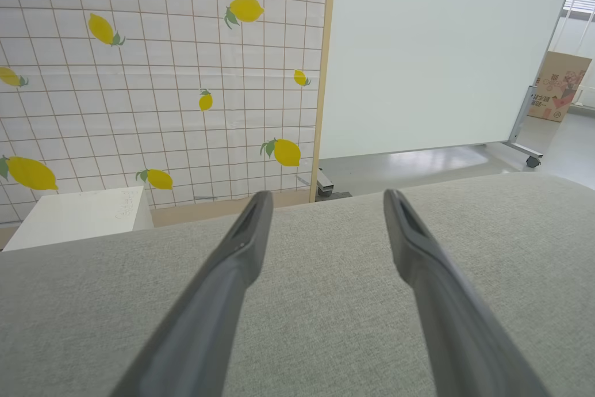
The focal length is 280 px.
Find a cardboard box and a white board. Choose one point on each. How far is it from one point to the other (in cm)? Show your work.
Cardboard box: pixel (559, 87), depth ≈ 211.9 cm
White board: pixel (438, 69), depth ≈ 109.0 cm
Difference across the image ≈ 146.1 cm
Depth difference = 211.9 − 109.0 = 102.9 cm
Total distance = √(difference across the image² + depth difference²) = √(146.1² + 102.9²) = 178.7 cm
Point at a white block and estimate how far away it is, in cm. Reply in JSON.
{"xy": [81, 216], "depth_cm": 58.3}
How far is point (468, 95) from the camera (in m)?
1.221
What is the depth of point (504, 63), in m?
1.210
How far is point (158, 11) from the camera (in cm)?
54.9
